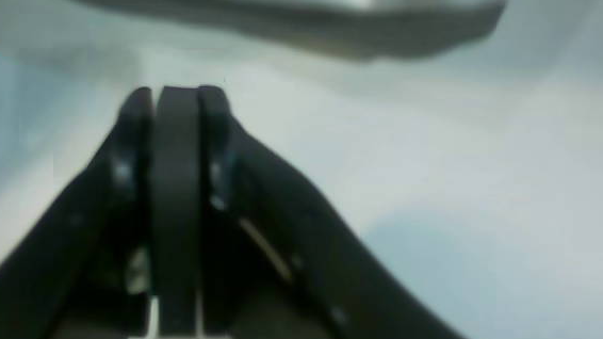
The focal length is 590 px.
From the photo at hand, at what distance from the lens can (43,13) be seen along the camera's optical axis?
0.592 ft

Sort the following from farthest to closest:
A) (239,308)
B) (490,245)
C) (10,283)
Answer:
(490,245)
(239,308)
(10,283)

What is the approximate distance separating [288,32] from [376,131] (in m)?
0.037

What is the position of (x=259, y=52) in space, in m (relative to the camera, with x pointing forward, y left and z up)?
(0.159, 0.012, 0.032)

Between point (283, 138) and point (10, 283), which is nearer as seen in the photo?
point (10, 283)

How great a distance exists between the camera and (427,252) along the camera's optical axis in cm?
14.0

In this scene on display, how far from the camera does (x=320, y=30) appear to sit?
15.7 cm

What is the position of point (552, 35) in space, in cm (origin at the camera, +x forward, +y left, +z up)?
(14.3, -5.7, 3.1)

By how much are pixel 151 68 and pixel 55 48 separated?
0.036 meters

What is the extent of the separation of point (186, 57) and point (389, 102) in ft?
0.193

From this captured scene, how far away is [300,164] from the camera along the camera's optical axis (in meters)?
0.151

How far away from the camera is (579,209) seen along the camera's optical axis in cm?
13.4

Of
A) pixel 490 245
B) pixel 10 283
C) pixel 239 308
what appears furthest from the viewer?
pixel 490 245

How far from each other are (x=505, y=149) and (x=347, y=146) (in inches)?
1.41

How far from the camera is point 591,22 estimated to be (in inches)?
5.56

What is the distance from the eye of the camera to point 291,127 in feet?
0.502

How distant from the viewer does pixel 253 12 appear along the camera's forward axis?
16.3cm

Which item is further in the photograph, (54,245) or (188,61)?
(188,61)

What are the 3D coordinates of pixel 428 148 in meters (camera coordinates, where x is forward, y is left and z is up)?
(0.144, -0.029, 0.005)

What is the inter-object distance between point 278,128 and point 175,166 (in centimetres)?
6.7

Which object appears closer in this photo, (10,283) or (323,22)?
(10,283)

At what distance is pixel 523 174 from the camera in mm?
138
